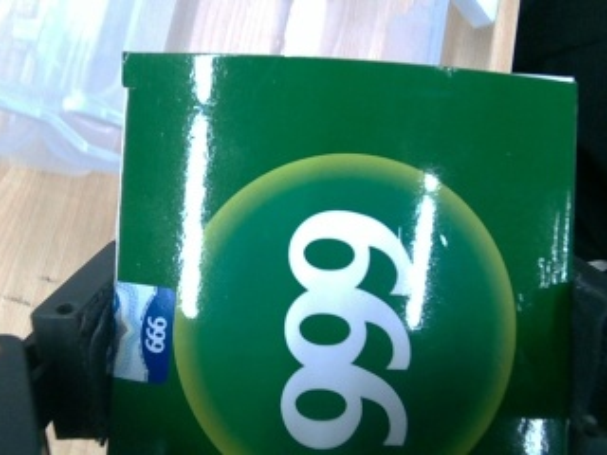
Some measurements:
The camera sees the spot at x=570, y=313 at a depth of 3 inches.
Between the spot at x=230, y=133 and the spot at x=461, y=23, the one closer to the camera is the spot at x=230, y=133.
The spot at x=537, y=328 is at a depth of 3 inches.
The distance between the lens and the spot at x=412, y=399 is 3 inches.
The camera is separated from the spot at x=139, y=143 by 3 inches.
